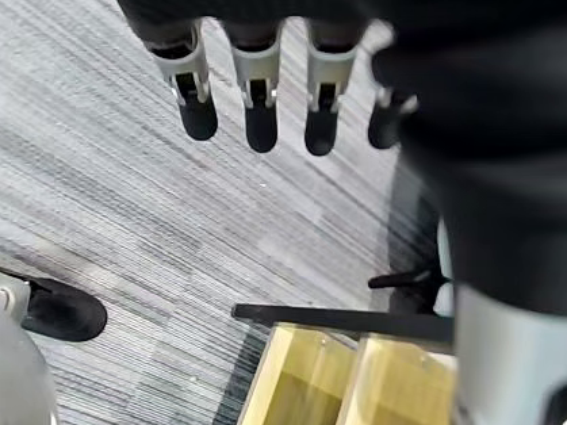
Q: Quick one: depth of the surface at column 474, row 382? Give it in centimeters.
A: 6.6
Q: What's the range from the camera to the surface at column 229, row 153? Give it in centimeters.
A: 74.2
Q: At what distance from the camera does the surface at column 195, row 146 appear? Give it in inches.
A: 28.0
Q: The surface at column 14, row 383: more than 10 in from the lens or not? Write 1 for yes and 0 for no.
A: 0
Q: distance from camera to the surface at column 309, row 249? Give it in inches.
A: 31.7
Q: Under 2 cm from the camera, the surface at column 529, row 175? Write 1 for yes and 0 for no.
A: 0
